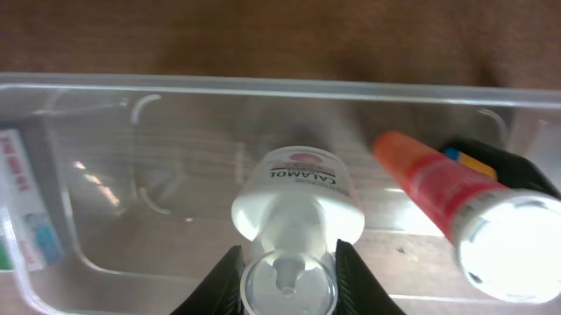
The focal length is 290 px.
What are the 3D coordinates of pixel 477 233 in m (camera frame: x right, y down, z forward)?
(0.058, 0.022, 0.082)

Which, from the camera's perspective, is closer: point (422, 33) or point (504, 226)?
point (504, 226)

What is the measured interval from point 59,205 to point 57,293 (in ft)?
0.391

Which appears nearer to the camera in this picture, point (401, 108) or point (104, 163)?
point (401, 108)

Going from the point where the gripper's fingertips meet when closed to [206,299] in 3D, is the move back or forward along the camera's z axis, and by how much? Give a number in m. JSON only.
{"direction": "back", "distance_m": 0.034}

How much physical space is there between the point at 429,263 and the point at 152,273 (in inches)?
9.94

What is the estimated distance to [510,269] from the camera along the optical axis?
8.3cm

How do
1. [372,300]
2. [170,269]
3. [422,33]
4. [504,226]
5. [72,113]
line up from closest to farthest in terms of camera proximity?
[372,300]
[504,226]
[422,33]
[72,113]
[170,269]

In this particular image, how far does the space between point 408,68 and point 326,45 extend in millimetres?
60

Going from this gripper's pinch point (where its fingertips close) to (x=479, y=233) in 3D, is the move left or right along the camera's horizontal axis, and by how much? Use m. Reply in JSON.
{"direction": "right", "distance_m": 0.059}

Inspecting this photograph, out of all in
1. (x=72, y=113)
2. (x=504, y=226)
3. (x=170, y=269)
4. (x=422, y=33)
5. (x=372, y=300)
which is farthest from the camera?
(x=170, y=269)

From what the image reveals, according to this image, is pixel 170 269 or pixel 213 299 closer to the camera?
pixel 213 299

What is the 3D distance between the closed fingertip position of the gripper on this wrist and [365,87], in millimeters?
74

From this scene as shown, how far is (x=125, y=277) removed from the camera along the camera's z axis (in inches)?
7.45

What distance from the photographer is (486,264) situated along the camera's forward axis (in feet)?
0.274

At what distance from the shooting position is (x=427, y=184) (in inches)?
4.74

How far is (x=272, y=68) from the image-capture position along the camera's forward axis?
206 mm

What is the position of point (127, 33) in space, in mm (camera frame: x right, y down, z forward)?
(-110, -90, 206)

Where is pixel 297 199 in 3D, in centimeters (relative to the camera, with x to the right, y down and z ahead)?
(0.8, 1.7, 11.2)

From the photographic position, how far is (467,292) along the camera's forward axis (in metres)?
0.252

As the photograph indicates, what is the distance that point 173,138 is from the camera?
0.227m

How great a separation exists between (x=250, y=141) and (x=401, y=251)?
16.0 centimetres

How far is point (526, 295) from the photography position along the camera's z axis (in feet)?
0.275

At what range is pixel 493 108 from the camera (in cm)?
20.3

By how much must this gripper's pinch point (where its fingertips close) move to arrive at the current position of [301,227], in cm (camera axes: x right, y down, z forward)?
(0.8, -1.1, 0.0)

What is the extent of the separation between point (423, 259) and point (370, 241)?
0.050 m

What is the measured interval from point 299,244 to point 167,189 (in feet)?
0.598
